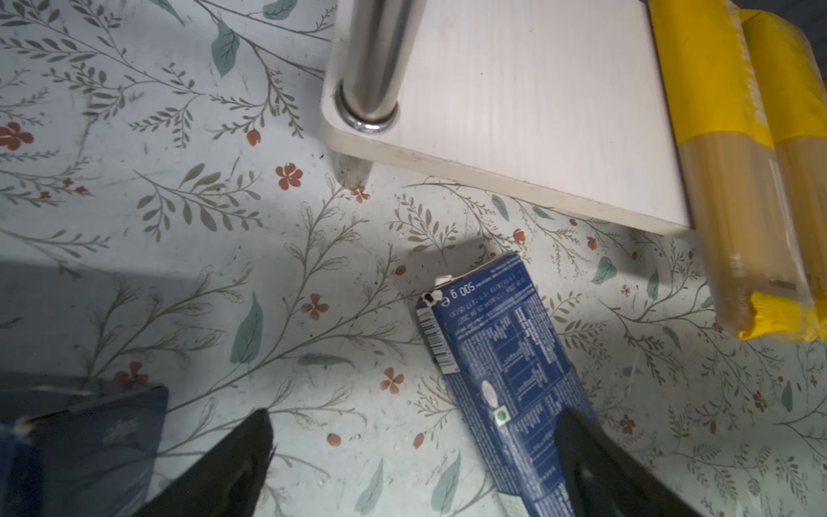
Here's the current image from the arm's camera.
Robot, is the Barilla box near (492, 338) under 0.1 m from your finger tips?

Yes.

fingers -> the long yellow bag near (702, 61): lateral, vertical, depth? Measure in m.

right 0.214; up 0.113; forward 0.190

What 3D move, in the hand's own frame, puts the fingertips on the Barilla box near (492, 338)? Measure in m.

right 0.046; down 0.026; forward 0.067

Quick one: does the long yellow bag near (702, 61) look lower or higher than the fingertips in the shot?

Higher.

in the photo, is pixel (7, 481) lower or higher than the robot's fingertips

Lower.

